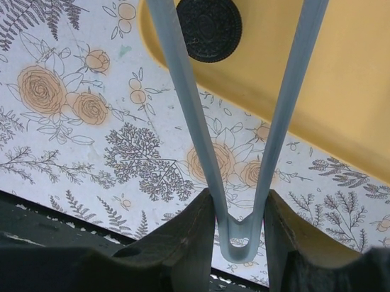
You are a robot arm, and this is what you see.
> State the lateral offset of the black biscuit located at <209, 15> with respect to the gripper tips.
left by 2.0 centimeters
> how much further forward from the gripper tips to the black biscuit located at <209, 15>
approx. 11.4 centimeters
